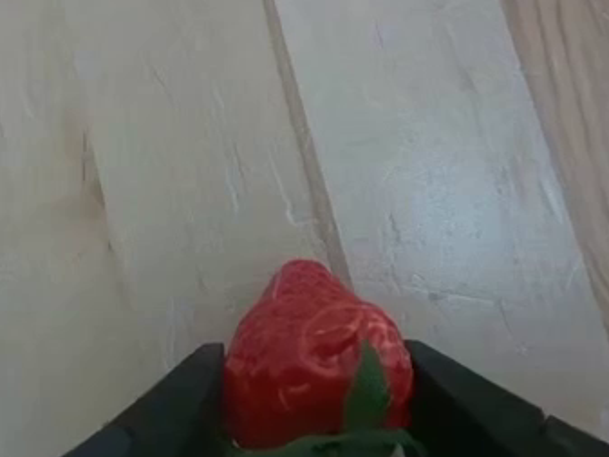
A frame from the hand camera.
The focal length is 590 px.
What distance is the strawberry located at x=311, y=365 from the camera at?
Options: 14.8 cm | 8.2 cm
Answer:
8.2 cm
distance point x=546, y=98 and the strawberry located at x=311, y=365
Options: 13.5 cm | 7.5 cm | 24.3 cm
Answer:
7.5 cm
Give me the direct distance from point x=432, y=311 to point x=474, y=6.
Options: 6.2 cm | 3.6 cm | 10.8 cm
Answer:
6.2 cm
Depth estimate for point x=320, y=241, please.
Options: 5.4 cm | 2.5 cm | 11.6 cm
Answer:
11.6 cm
Can you tell how far point x=432, y=311 is from the camera?
Options: 11.4 cm | 7.6 cm | 17.1 cm | 25.7 cm
Answer:
11.4 cm
